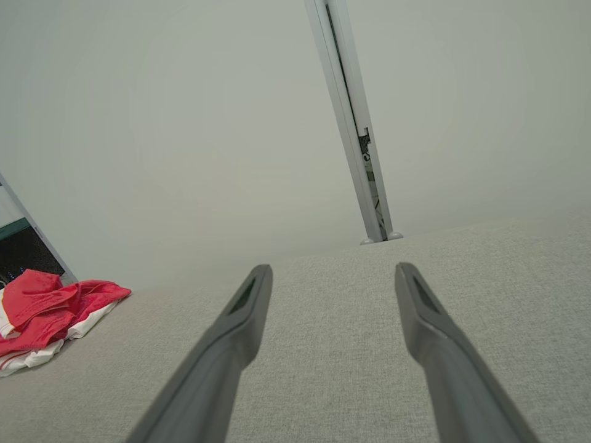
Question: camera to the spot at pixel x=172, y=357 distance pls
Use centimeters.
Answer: 35.4

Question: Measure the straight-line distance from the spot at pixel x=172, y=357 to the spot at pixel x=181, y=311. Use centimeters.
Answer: 10.7

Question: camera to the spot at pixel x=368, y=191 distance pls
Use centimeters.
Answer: 71.2

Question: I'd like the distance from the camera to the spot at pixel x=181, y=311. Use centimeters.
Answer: 45.5

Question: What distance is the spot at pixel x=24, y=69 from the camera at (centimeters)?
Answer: 75.0

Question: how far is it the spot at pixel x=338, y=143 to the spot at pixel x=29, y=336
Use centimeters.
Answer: 61.4

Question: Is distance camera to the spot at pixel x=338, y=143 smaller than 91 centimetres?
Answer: Yes.

